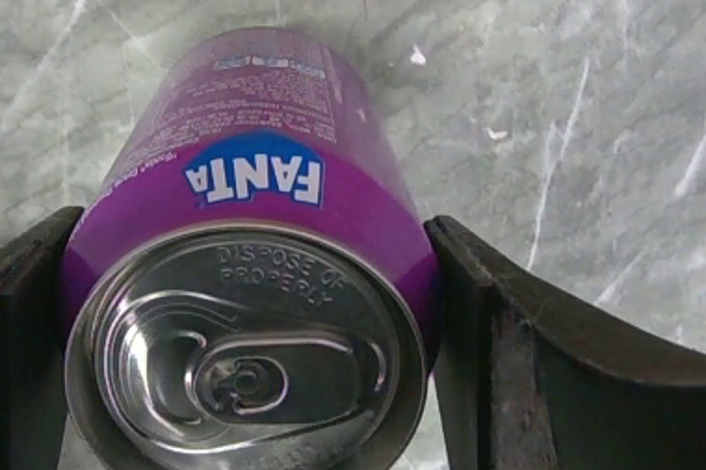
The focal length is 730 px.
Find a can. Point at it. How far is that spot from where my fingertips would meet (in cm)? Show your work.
Where the fingertips would meet: at (273, 220), depth: about 14.9 cm
Can: at (251, 290), depth: about 10.5 cm
Forward = object depth - fingertip depth = 10.5 - 14.9 = -4.4 cm
Right of the fingertips: about -0.2 cm
Down from the fingertips: about 0.5 cm
Distance = sqrt(forward^2 + right^2 + down^2) = sqrt((-4.4)^2 + (-0.2)^2 + 0.5^2) = 4.4 cm
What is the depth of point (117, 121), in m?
0.228
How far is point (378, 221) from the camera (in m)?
0.111
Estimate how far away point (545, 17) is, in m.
0.217
